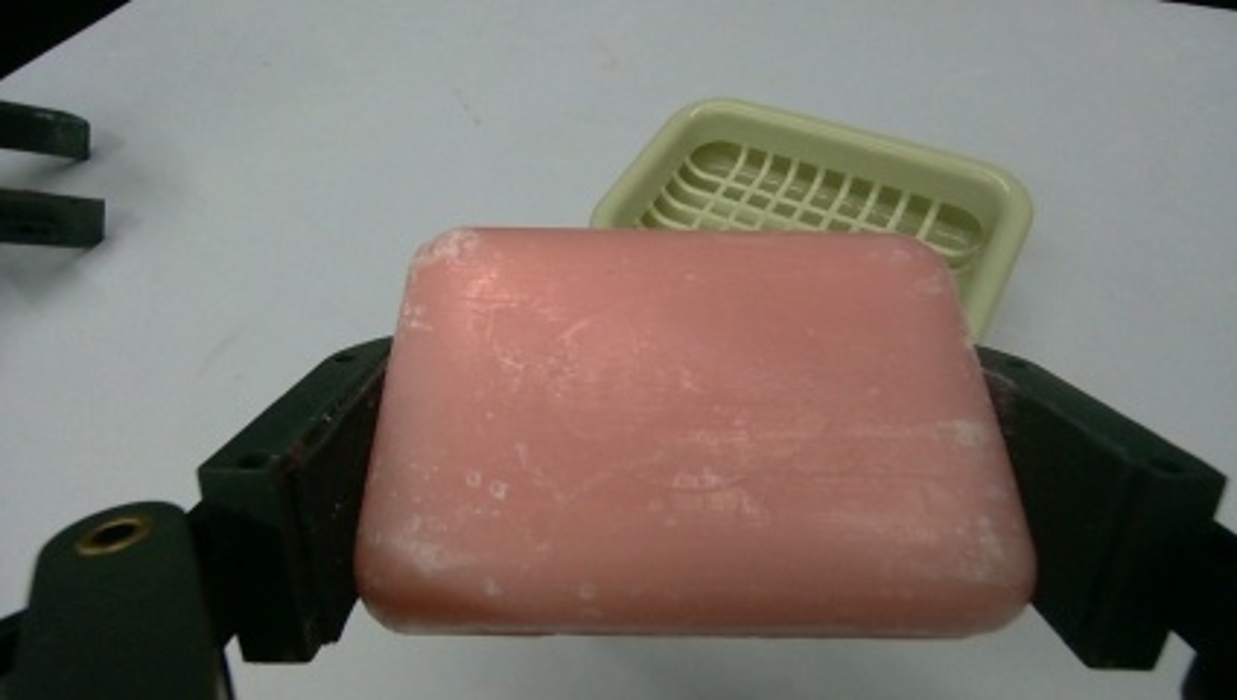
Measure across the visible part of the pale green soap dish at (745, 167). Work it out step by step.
True size: about 12.1 cm
Edge pixels: (642, 151), (1014, 260)
Size in pixels = sqrt((1014 - 642)^2 + (260 - 151)^2) = 388 px
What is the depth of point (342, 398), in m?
0.076
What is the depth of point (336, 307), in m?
0.250
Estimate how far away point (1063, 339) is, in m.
0.194
